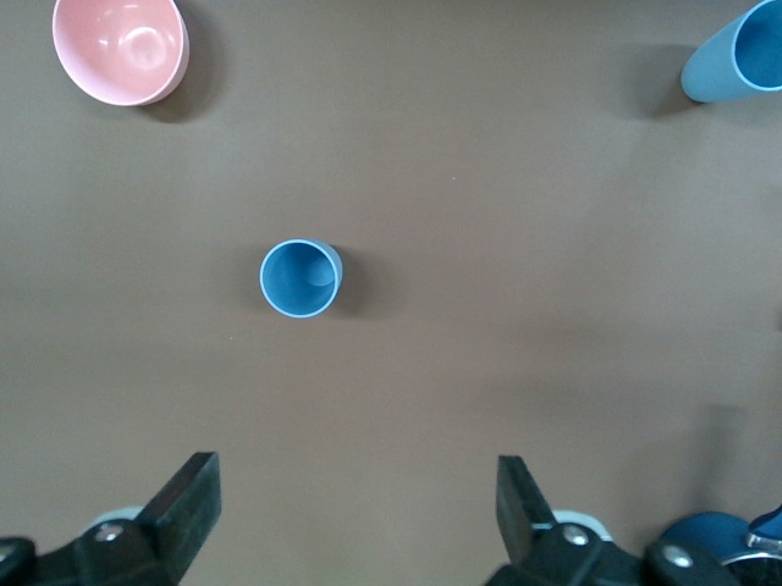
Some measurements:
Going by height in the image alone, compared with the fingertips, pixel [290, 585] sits lower.
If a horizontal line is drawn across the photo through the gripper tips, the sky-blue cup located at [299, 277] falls above it.
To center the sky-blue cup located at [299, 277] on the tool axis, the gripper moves 0.10 m to the left and 0.03 m up.
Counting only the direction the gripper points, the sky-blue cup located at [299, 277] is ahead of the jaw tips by 0.41 m.
